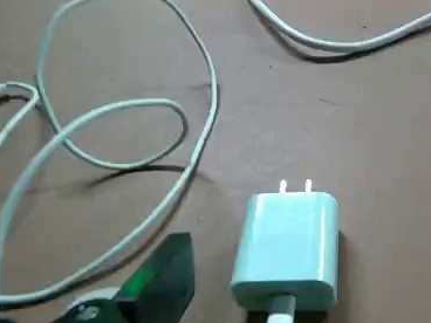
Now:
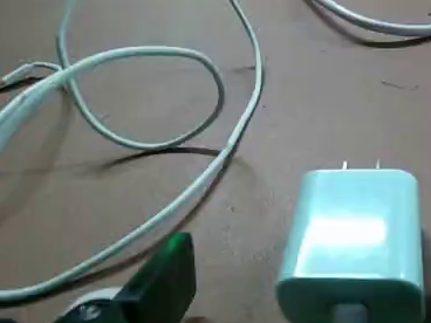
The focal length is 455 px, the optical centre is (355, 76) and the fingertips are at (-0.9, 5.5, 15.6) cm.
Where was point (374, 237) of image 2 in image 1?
[301, 248]
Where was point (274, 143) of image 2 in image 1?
[230, 157]
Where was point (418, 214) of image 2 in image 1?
[335, 228]
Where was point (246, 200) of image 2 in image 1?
[208, 210]
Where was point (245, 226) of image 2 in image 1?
[208, 232]
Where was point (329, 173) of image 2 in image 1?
[268, 197]
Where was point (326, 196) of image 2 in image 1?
[265, 216]
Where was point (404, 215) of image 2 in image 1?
[323, 231]
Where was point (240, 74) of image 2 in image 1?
[198, 90]
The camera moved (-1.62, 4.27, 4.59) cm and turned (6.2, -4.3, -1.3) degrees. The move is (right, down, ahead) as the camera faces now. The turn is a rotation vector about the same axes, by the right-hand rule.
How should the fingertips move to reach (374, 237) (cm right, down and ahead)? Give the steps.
Same point in image 1: (301, 248)
Lens distortion: small
With the camera's turn undone = (301, 248) rotated by (-6.2, 4.3, 1.3) degrees = (329, 305)
Shift in y = 305 − 237 = 68 px
Pixels from centre = 305 − 76 = 229 px
Depth = (focal length × move down − pixels from centre × move ahead) / shift = (455 × 4.27 − 229 × 4.59) / 68 = (1942.85 − 1051.11) / 68 = 891.74 / 68 = 13.1 cm
Right of the camera = (x − centre x) × depth / focal length = (374 − 355) × 13.1 / 455 = 0.5 cm
Down from the camera = (y − centre y) × depth / focal length = (237 − 76) × 13.1 / 455 = 4.6 cm
Offset = (right, down, depth) − fingertips = (0.5, 4.6, 13.1) − (-0.9, 5.5, 15.6) = (1.4, -0.9, -2.5) cm
Is that point where the fingertips would close? maybe
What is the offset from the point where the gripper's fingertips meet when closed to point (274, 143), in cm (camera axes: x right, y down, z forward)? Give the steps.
Same point in image 1: (230, 157)
Lens distortion: small
With the camera's turn undone = (230, 157) rotated by (-6.2, 4.3, 1.3) degrees = (261, 205)
Shift in y = 205 − 143 = 62 px
Pixels from centre = 205 − 76 = 129 px
Depth = (focal length × move down − pixels from centre × move ahead) / shift = (455 × 4.27 − 129 × 4.59) / 62 = (1942.85 − 592.11) / 62 = 1350.74 / 62 = 21.8 cm
Right of the camera = (x − centre x) × depth / focal length = (274 − 355) × 21.8 / 455 = -3.9 cm
Down from the camera = (y − centre y) × depth / focal length = (143 − 76) × 21.8 / 455 = 3.2 cm
Offset = (right, down, depth) − fingertips = (-3.9, 3.2, 21.8) − (-0.9, 5.5, 15.6) = (-3.0, -2.3, 6.2) cm
Is that point where the fingertips would close? no
